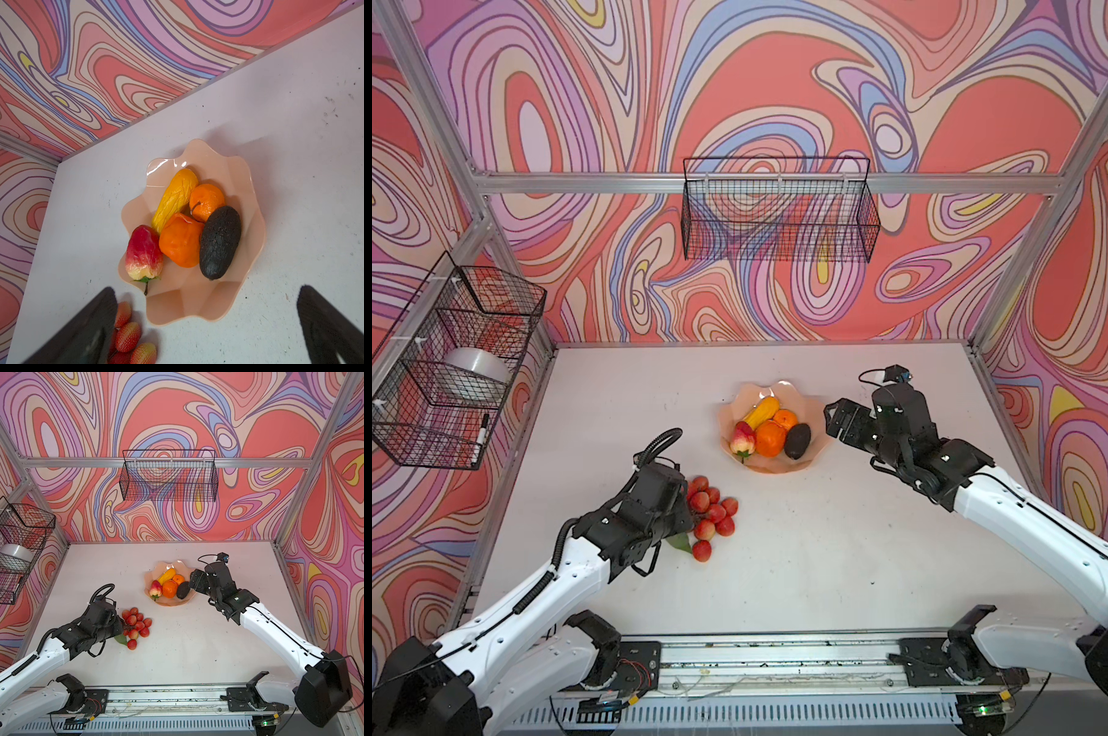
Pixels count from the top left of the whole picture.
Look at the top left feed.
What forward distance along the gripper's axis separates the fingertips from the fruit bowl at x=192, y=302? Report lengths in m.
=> 0.117
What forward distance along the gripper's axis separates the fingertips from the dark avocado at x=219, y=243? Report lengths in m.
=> 0.142
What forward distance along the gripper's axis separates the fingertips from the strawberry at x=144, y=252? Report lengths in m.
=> 0.164
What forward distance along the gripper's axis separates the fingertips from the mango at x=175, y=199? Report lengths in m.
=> 0.229
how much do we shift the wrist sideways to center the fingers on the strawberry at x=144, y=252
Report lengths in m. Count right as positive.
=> -0.088
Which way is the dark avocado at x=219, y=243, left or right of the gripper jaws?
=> right
